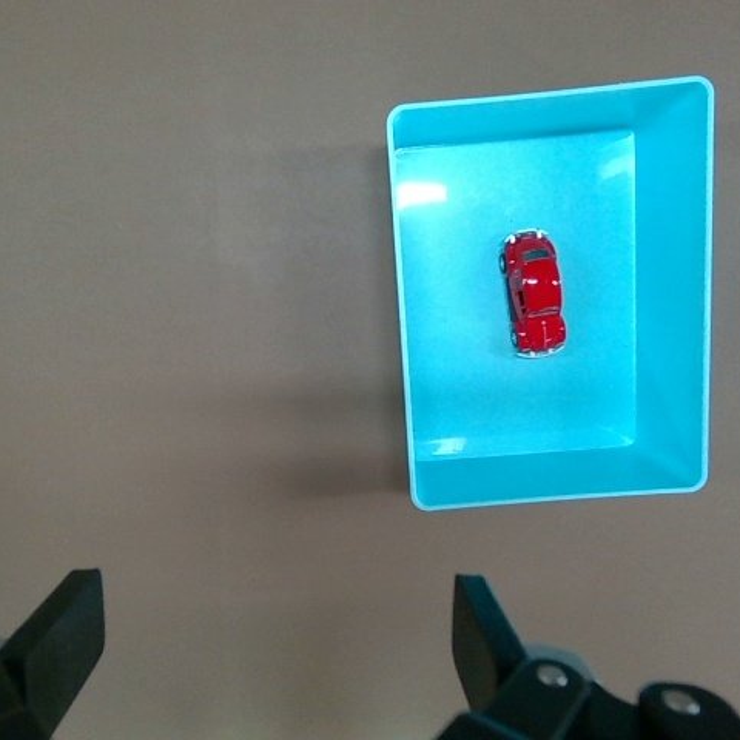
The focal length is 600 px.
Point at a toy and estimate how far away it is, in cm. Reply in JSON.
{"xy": [529, 265], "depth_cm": 51.8}
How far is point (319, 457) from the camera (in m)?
0.589
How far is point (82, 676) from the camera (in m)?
0.139
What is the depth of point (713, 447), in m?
0.572
